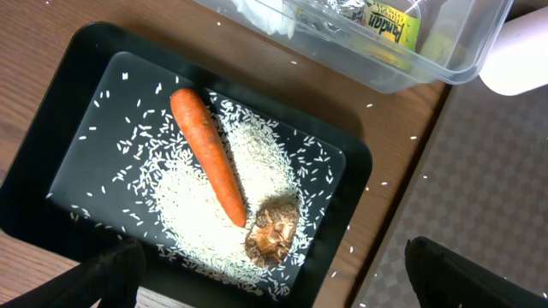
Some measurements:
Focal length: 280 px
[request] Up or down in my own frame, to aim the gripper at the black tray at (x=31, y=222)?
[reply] Down
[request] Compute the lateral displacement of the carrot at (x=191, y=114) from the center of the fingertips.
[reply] Left 7.2 centimetres
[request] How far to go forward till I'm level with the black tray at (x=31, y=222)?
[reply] 11.6 centimetres
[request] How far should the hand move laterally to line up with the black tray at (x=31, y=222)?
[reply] Left 21.0 centimetres
